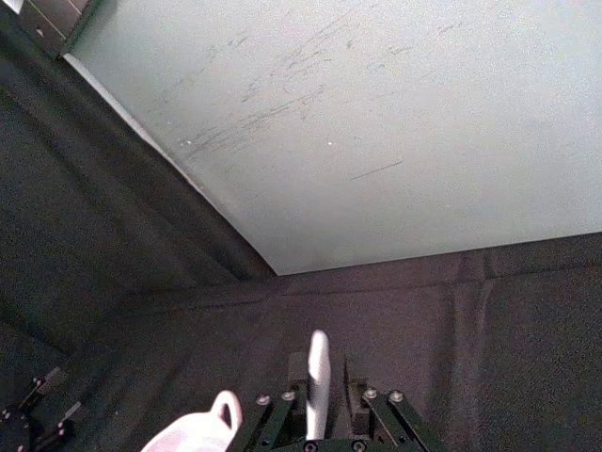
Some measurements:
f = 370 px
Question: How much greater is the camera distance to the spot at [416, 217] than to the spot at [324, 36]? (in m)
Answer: 0.201 m

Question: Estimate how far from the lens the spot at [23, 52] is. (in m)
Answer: 0.767 m

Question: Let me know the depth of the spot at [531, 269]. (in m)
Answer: 0.315 m

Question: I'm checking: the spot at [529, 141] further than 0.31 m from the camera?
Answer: yes

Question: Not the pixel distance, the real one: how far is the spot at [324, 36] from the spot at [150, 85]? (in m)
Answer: 0.415 m

